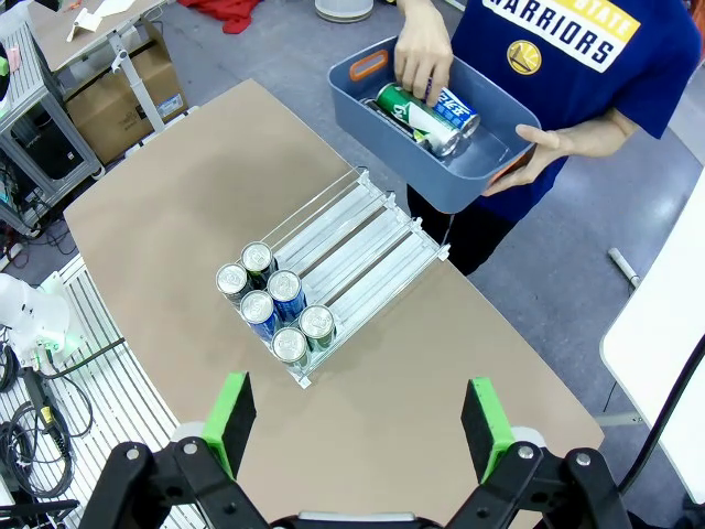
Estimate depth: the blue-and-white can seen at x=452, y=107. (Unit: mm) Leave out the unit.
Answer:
540
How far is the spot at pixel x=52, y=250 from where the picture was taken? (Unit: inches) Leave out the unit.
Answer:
65.0
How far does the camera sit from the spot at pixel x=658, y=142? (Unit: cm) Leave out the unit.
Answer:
213.5
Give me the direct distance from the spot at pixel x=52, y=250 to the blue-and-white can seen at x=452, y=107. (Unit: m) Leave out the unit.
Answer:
2.041
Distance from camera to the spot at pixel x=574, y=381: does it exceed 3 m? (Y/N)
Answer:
N
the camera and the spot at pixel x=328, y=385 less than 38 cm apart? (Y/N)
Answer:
N
